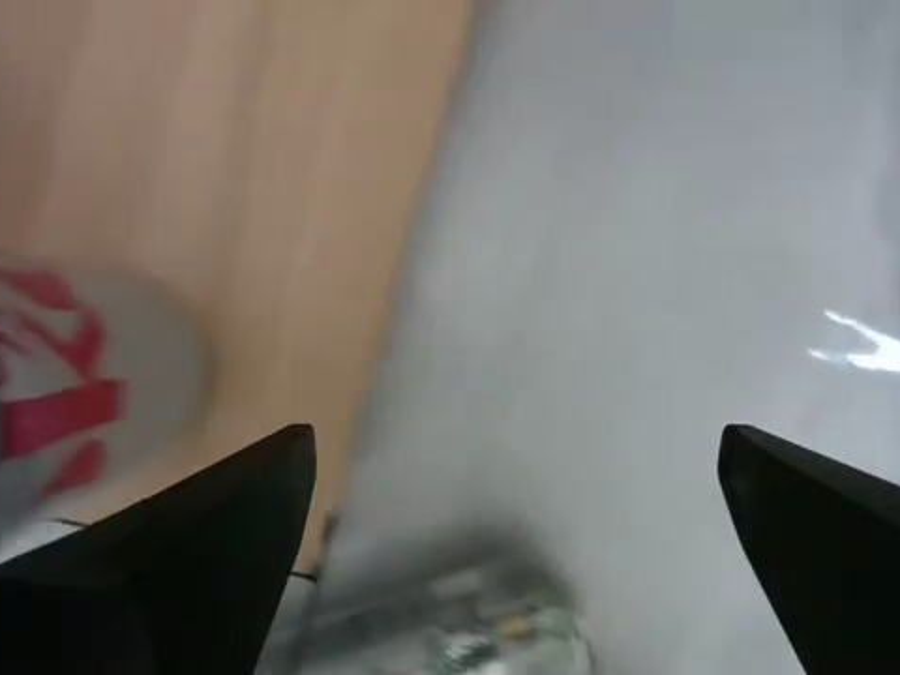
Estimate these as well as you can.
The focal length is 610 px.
How much should the hand move up or down, in its own frame, to line up with the tall can located at (29,364)? Answer in a sentence.
In the tool frame, the up-or-down offset from the tool line to the tall can located at (29,364) is 1.2 cm up.
how far left or right do the fingers have to go to be in line with the tall can located at (29,364)
Answer in a sentence.
The left-right offset of the tall can located at (29,364) with respect to the end effector is 9.3 cm to the left.
How far past the fingertips, in the pointing direction, is the tall can located at (29,364)? Answer in a sentence.
To be level with the tall can located at (29,364), the gripper must still advance 1.1 cm.
